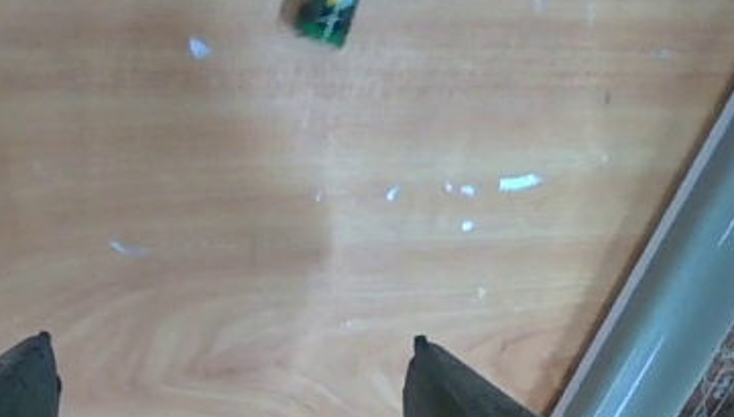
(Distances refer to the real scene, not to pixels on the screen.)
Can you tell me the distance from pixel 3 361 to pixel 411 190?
0.087 m

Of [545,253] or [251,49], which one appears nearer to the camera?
[251,49]

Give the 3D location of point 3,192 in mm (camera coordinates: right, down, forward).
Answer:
(-66, -3, 152)

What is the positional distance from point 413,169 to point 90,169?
6.2 centimetres

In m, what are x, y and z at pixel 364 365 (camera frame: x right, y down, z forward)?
(-0.001, 0.033, 0.187)

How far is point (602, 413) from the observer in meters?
0.191

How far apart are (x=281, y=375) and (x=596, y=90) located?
0.085m

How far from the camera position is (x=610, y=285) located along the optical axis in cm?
19.9

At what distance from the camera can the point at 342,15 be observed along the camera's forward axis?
6.24 inches

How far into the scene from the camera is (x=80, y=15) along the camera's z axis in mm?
146

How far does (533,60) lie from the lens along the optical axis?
17.6 centimetres

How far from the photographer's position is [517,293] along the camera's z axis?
0.193m

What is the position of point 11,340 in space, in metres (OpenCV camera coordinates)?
(-0.069, 0.025, 0.161)

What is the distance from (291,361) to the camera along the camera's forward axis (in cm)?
18.2

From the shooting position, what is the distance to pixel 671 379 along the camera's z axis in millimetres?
188

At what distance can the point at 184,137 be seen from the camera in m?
0.159

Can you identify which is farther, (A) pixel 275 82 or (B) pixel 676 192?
(B) pixel 676 192

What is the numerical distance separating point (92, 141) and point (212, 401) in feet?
0.199

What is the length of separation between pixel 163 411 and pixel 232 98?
2.62 inches

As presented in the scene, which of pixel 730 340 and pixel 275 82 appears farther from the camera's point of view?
pixel 730 340
